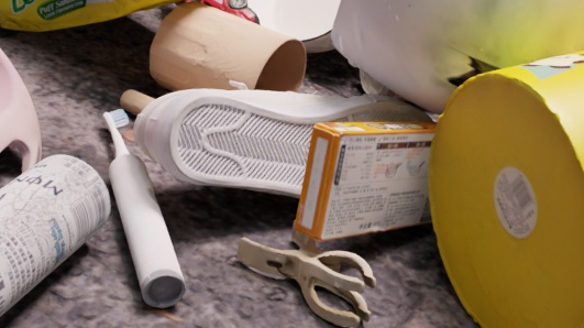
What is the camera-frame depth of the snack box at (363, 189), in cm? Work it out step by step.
Edges: (301, 189), (428, 188)
Actual size across the view ~ 9.0 cm
Size in the image = sqrt((428 - 301)**2 + (189 - 188)**2) = 127 px
Focal length ~ 1010 px
Distance = focal length * actual size / size in the image = 1010 * 9.0 / 127 = 71.6 cm
